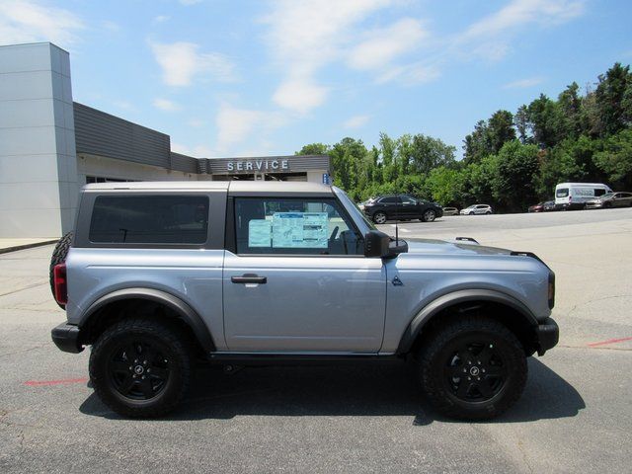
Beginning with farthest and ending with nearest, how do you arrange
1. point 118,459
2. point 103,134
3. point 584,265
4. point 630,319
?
point 103,134 → point 584,265 → point 630,319 → point 118,459

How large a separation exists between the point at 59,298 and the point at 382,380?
2874 mm

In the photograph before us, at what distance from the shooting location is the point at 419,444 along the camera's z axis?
3211 mm

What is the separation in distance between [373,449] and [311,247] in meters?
1.49

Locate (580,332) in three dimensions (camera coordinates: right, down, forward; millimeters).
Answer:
(3297, 1189, 5863)

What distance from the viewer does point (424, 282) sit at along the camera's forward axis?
351cm

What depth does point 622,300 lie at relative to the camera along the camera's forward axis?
705 cm

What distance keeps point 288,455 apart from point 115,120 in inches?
898

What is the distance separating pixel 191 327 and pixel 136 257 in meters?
0.68

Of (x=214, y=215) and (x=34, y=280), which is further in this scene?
(x=34, y=280)

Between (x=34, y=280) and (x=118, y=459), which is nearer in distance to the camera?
(x=118, y=459)

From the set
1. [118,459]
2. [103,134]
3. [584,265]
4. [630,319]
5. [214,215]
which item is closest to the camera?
[118,459]

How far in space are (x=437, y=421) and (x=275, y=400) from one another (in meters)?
1.34

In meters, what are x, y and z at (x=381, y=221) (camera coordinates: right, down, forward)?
(3.61, -0.84, 25.80)

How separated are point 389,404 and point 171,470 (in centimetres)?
179

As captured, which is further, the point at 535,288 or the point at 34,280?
the point at 34,280

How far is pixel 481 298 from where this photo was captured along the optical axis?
3.45 meters

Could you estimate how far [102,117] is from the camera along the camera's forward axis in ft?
70.2

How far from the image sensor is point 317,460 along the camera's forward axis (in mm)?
3027

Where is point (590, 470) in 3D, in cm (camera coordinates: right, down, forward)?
(168, 143, 288)

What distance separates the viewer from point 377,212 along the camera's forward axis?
83.8 feet

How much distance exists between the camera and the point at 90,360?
11.7ft

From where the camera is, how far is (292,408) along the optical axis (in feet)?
12.6
